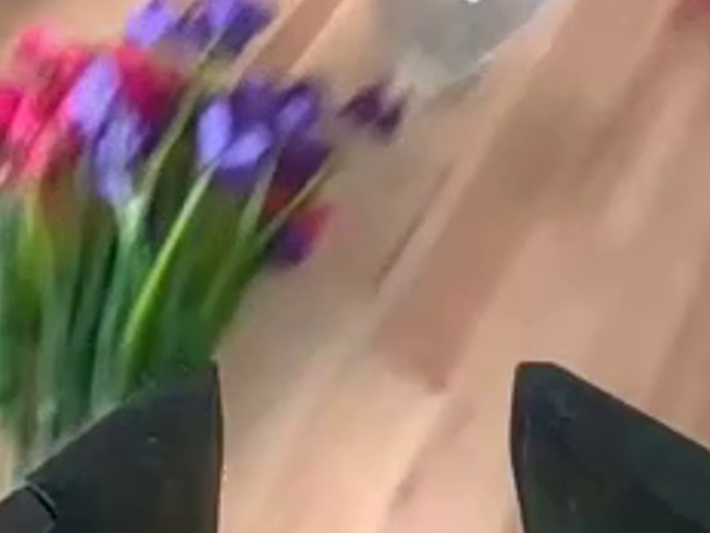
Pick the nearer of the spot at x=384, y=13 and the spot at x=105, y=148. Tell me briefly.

That's the spot at x=105, y=148.

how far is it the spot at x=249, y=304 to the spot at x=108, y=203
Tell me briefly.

Somewhere around 0.072 m.

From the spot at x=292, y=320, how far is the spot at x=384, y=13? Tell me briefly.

Best guess: 0.161 m.

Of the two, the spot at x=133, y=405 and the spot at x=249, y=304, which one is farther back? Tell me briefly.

The spot at x=249, y=304 is farther.

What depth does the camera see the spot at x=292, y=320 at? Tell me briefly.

0.416 m.

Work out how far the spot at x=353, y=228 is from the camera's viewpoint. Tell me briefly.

Estimated at 0.443 m.

